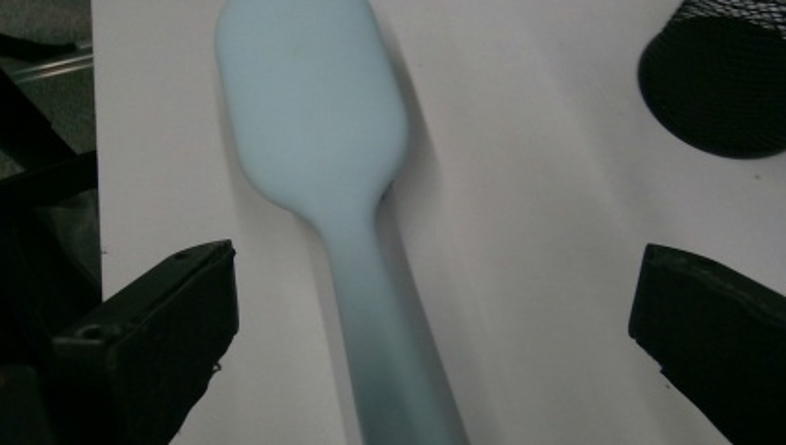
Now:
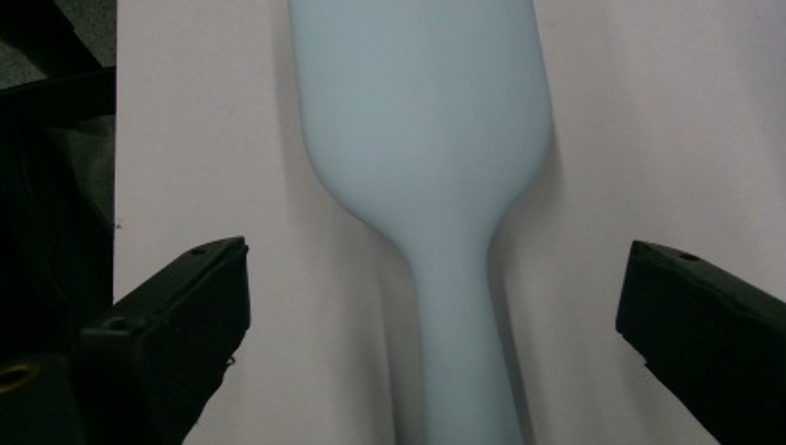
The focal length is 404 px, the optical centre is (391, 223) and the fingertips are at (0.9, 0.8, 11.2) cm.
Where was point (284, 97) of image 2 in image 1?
[227, 137]
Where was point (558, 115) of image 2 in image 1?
[434, 134]
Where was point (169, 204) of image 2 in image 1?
[144, 229]
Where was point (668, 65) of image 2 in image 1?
[507, 87]
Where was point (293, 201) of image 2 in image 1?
[240, 212]
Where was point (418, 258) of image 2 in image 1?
[324, 227]
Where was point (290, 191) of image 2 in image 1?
[236, 205]
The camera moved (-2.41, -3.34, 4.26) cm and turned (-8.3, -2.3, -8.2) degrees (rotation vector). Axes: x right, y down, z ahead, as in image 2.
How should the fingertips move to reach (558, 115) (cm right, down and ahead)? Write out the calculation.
In image 1: (434, 134)
Lens distortion: small
Without the rotation = (434, 134) rotated by (8.3, 2.3, 8.2) degrees = (470, 78)
Parallax in x = 470 - 558 = -88 px
Pixels from centre = 470 - 391 = 79 px
Depth = (focal length * move right - pixels from centre * move ahead) / parallax = (404 * (-2.41) - 79 * 4.26) / (-88) = (-973.64 - 336.54) / (-88) = -1310.18 / (-88) = 14.9 cm
Right of the camera = (x - centre x) * depth / focal length = (558 - 391) * 14.9 / 404 = 6.2 cm
Down from the camera = (y - centre y) * depth / focal length = (115 - 223) * 14.9 / 404 = -4.0 cm
Offset = (right, down, depth) - fingertips = (6.2, -4.0, 14.9) - (0.9, 0.8, 11.2) = (5.3, -4.8, 3.7) cm
Between the fingers? no
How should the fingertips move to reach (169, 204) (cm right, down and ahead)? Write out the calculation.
In image 1: (144, 229)
Lens distortion: small
Without the rotation = (144, 229) rotated by (8.3, 2.3, 8.2) degrees = (168, 137)
Parallax in y = 137 - 204 = -67 px
Pixels from centre = 137 - 223 = -86 px
Depth = (focal length * move down - pixels from centre * move ahead) / parallax = (404 * (-3.34) - (-86) * 4.26) / (-67) = (-1349.36 - (-366.36)) / (-67) = -983 / (-67) = 14.7 cm
Right of the camera = (x - centre x) * depth / focal length = (169 - 391) * 14.7 / 404 = -8.1 cm
Down from the camera = (y - centre y) * depth / focal length = (204 - 223) * 14.7 / 404 = -0.7 cm
Offset = (right, down, depth) - fingertips = (-8.1, -0.7, 14.7) - (0.9, 0.8, 11.2) = (-9.0, -1.5, 3.5) cm
Between the fingers? no
